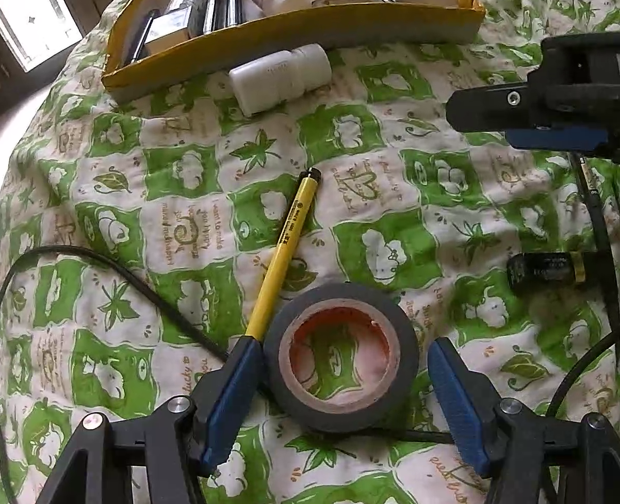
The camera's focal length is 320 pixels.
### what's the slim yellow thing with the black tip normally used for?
writing or drawing

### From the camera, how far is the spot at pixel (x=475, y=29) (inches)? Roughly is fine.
Roughly 7 inches.

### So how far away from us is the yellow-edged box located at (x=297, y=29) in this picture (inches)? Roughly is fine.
Roughly 7 inches.

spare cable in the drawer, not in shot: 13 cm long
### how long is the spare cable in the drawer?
13 cm

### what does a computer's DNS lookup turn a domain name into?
an IP address

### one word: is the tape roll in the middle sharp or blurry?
sharp

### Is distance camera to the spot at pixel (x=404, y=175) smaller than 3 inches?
No.

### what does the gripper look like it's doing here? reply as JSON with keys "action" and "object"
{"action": "lining up to grasp", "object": "roll of tape"}

